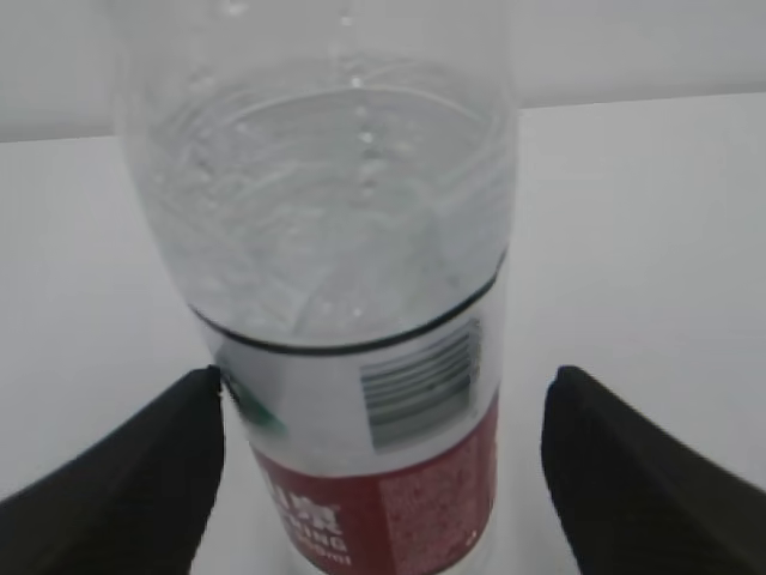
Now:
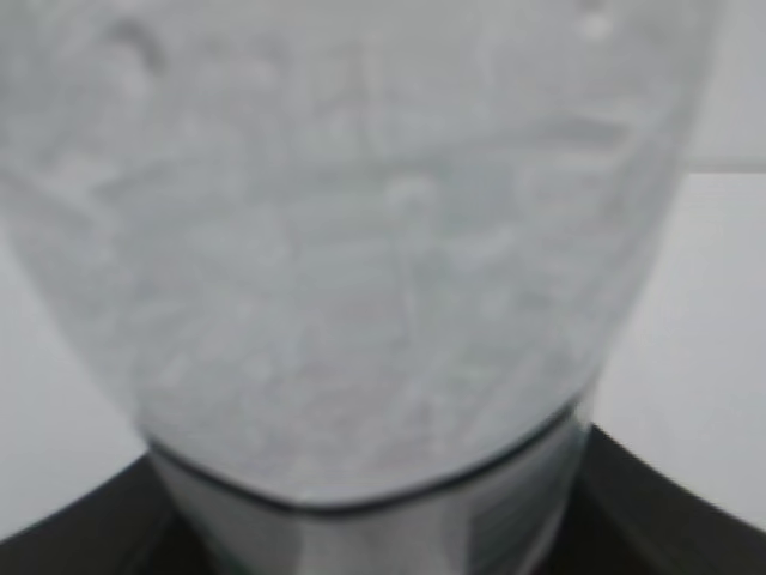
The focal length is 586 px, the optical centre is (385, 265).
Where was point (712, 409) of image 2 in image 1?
[740, 391]
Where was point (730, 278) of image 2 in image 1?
[741, 227]
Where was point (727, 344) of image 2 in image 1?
[747, 308]
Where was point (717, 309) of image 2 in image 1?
[730, 266]
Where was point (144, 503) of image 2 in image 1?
on the gripper
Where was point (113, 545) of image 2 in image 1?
on the gripper
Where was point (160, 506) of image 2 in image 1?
on the gripper
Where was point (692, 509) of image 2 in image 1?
on the gripper
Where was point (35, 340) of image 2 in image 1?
out of view
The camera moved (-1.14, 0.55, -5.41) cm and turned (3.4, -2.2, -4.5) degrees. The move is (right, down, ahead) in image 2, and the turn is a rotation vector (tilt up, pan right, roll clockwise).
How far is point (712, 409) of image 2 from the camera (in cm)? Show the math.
Match in image 1: (740, 391)
Lens distortion: small
Without the rotation = (740, 391) rotated by (-3.4, 2.2, 4.5) degrees = (765, 461)
Shift in x = 765 - 712 = 53 px
Pixels from centre = 765 - 385 = 380 px
Depth = (focal length * move right - pixels from centre * move ahead) / shift = (586 * (-1.14) - 380 * (-5.41)) / 53 = (-668.04 - (-2055.8)) / 53 = 1387.76 / 53 = 26.2 cm
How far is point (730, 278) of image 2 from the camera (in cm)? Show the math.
Match in image 1: (741, 227)
Lens distortion: small
Without the rotation = (741, 227) rotated by (-3.4, 2.2, 4.5) degrees = (773, 291)
Shift in x = 773 - 730 = 43 px
Pixels from centre = 773 - 385 = 388 px
Depth = (focal length * move right - pixels from centre * move ahead) / shift = (586 * (-1.14) - 388 * (-5.41)) / 43 = (-668.04 - (-2099.08)) / 43 = 1431.04 / 43 = 33.3 cm
